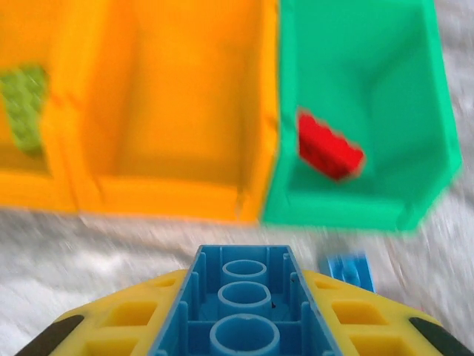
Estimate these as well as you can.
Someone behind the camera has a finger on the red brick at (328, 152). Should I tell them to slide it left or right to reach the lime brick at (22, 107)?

Left.

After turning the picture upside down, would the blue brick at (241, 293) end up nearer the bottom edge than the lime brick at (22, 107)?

No.

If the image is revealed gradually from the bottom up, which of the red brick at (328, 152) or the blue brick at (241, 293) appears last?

The red brick.

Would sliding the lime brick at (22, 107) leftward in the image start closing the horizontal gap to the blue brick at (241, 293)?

No.

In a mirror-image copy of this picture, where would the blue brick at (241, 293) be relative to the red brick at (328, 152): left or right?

Right.

